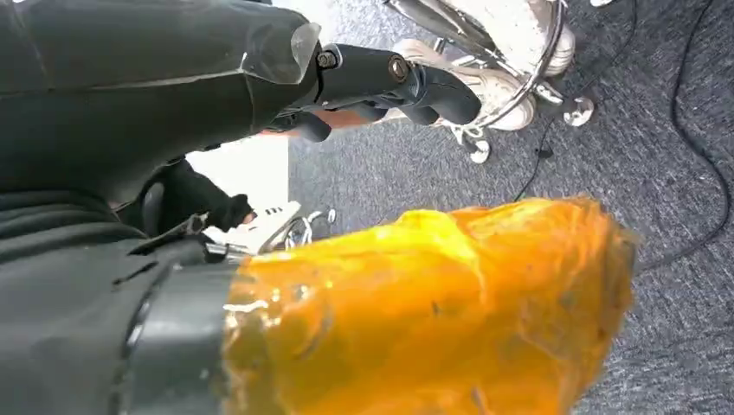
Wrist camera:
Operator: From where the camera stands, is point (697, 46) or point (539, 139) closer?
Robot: The nearer one is point (697, 46).
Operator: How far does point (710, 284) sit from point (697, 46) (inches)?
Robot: It's about 10.0 inches.
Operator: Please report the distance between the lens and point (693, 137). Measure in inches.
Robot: Around 15.1 inches.
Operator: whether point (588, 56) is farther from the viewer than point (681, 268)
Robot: yes
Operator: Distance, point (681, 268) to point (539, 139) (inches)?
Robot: Approximately 9.2 inches.
